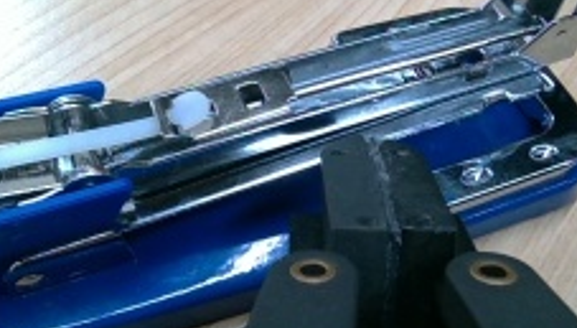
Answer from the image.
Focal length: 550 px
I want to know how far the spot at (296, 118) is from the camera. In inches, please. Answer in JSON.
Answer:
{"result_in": 4.1}
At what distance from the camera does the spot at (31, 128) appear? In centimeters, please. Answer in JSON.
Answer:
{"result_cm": 9.8}
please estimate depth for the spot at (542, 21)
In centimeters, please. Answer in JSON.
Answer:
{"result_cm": 11.8}
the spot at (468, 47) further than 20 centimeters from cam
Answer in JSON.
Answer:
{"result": false}
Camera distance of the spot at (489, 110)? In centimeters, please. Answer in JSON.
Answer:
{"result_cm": 12.6}
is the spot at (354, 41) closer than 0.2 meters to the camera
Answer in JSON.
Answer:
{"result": true}
